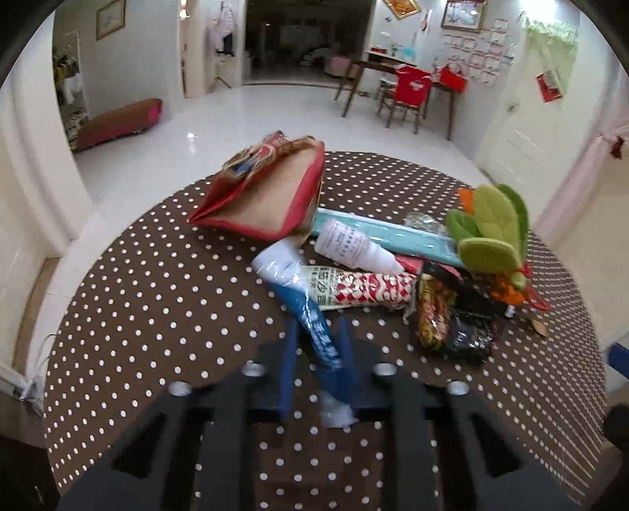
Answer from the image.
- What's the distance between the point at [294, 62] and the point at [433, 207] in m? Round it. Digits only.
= 5.4
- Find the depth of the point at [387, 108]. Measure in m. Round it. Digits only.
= 2.8
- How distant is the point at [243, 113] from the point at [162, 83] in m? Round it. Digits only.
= 1.1
